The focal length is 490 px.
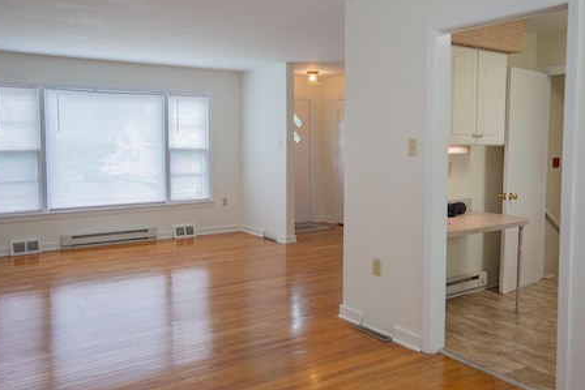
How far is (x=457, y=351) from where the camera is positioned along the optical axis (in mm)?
3259

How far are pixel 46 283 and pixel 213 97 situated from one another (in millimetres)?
3641

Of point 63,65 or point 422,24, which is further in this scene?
point 63,65

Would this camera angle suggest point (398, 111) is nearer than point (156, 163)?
Yes

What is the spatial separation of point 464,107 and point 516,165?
82 cm

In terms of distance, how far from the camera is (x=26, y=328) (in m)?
3.70

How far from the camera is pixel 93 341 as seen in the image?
3464 millimetres

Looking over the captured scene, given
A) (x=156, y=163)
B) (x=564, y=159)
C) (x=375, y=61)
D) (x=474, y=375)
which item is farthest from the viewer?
(x=156, y=163)

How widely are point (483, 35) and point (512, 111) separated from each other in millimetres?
787

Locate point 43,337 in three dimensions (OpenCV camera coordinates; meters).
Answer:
(-1.75, 1.00, 3.53)

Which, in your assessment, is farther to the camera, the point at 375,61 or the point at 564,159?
the point at 375,61

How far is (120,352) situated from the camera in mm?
3271

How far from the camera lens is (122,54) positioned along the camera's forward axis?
593cm

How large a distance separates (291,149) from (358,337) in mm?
3703

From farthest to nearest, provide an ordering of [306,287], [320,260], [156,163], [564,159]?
[156,163] → [320,260] → [306,287] → [564,159]

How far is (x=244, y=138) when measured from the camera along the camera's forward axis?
25.0 ft

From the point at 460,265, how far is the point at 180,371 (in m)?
2.69

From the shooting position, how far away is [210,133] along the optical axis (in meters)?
7.39

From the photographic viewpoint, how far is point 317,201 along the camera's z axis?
869cm

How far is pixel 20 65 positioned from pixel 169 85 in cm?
185

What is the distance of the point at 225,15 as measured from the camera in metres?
4.04

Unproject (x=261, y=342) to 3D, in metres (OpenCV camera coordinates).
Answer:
(-0.21, 1.00, 3.40)

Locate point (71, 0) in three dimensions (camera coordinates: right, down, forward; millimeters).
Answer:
(-1647, -1449, 3640)
